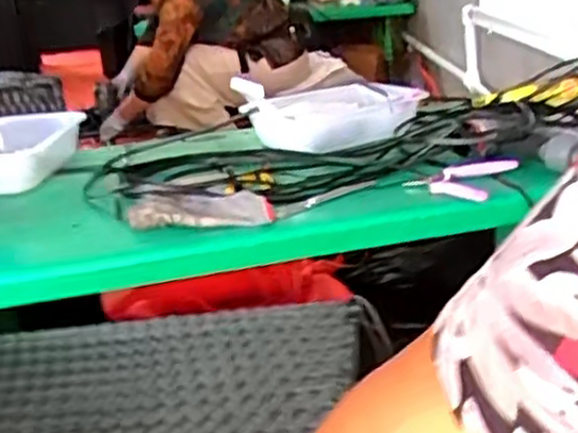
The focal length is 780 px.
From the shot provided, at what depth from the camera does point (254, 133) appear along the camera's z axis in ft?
4.273

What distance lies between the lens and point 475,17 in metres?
2.143

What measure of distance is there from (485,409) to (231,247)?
70.4cm

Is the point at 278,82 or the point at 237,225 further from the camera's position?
the point at 278,82

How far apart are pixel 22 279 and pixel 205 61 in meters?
1.658

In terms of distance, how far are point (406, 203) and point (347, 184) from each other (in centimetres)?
11.0

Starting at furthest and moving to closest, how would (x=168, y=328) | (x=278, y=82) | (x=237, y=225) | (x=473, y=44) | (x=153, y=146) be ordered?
(x=278, y=82)
(x=473, y=44)
(x=153, y=146)
(x=237, y=225)
(x=168, y=328)

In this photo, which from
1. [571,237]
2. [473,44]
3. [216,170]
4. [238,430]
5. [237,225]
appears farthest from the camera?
[473,44]

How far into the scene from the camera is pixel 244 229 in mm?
962

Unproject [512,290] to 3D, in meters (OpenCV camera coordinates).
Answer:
(0.073, 0.024, 0.253)

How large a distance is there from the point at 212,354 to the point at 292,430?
6.45 inches

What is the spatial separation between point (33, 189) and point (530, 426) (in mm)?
1066

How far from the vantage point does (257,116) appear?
128.3 cm

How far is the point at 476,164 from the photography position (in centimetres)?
110.0

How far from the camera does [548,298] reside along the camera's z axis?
242 millimetres

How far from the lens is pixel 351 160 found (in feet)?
3.851

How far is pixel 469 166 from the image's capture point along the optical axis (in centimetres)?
110.1

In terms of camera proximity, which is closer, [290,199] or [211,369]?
[211,369]

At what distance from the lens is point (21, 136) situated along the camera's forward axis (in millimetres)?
1401

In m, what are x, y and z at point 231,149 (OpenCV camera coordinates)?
(-0.095, -0.111, 1.292)

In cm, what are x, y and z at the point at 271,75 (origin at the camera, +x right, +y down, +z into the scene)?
(-5.8, -49.0, 270.7)

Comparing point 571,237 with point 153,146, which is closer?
point 571,237

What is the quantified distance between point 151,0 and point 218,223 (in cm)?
165.9
